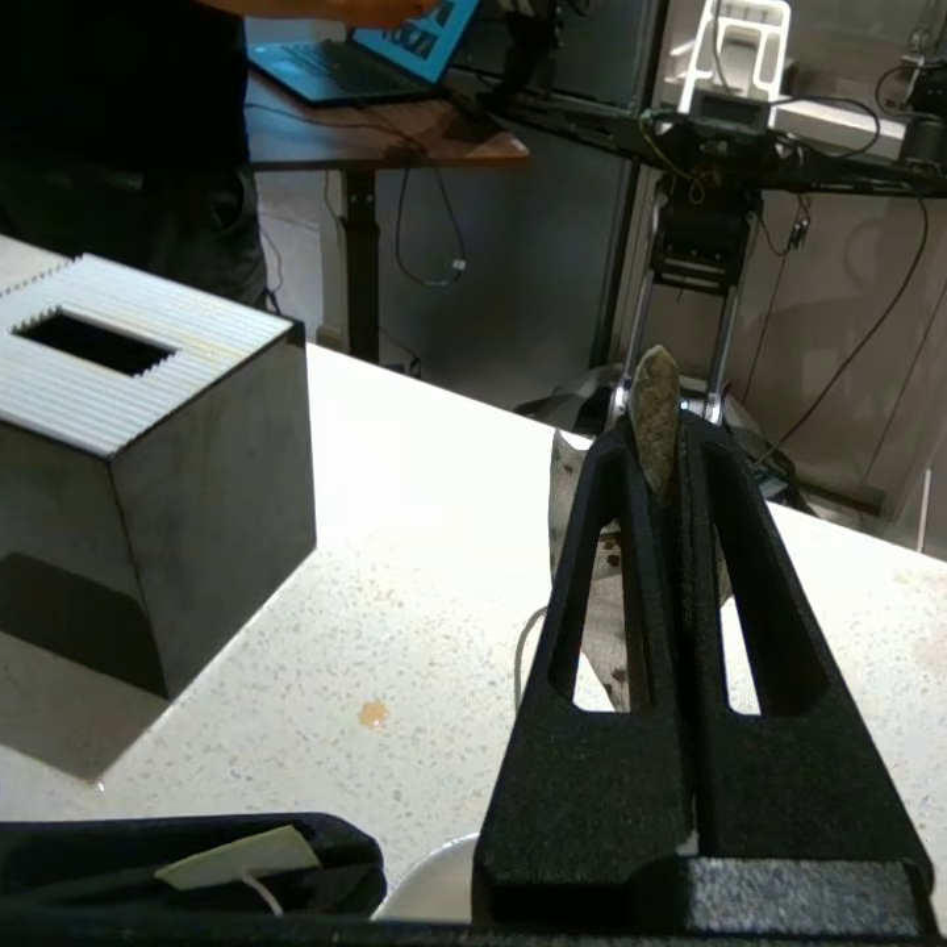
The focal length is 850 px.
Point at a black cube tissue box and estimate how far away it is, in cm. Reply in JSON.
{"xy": [90, 459], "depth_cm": 33.4}
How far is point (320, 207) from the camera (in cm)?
177.3
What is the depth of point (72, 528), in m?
0.362
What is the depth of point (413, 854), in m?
0.378
